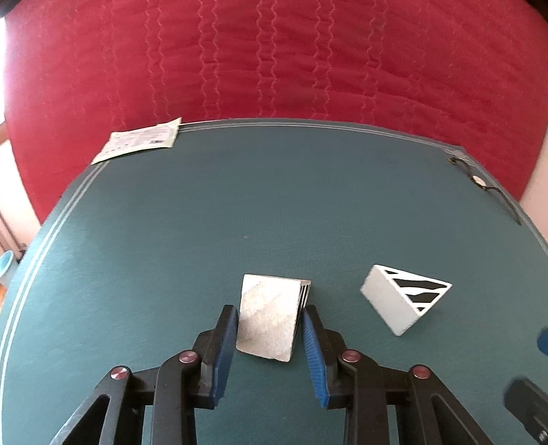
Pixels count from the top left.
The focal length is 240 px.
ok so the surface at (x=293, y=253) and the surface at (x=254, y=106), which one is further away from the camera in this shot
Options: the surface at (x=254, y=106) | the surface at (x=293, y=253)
the surface at (x=254, y=106)

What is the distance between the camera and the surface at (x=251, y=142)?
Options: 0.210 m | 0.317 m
0.317 m

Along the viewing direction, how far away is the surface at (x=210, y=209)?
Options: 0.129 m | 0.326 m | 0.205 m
0.205 m

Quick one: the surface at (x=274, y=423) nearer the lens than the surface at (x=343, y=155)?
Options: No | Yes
Yes

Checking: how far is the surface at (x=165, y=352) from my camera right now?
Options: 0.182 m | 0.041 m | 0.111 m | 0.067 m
0.111 m

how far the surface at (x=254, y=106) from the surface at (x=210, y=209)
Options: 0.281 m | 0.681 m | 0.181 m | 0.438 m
0.281 m

